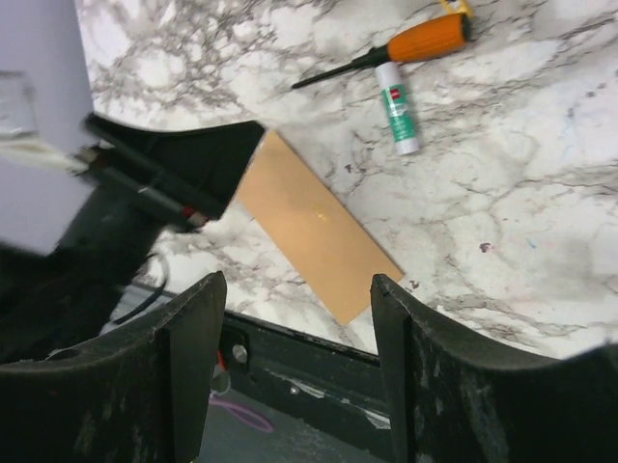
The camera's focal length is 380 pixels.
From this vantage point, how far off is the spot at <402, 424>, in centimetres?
9.7 centimetres
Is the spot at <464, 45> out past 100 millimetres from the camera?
Yes
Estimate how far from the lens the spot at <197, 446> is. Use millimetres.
112 millimetres
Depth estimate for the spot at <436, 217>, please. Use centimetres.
35.3 centimetres
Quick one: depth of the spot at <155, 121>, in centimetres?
57.0 centimetres
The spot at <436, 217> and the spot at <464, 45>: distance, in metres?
0.146 metres
